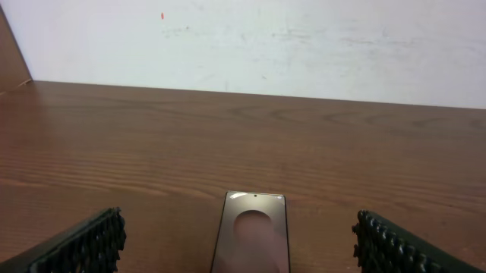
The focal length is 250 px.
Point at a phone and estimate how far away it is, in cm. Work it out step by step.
Pixel: (252, 243)
Opposite edges: (219, 232), (287, 232)
Apparent size = 287 - 219 = 68 px
True size ≈ 7.6 cm
Depth = focal length * true size / apparent size = 250 * 7.6 / 68 = 27.9 cm
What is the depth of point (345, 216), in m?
0.30
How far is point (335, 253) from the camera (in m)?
0.26
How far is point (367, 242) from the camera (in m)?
0.09
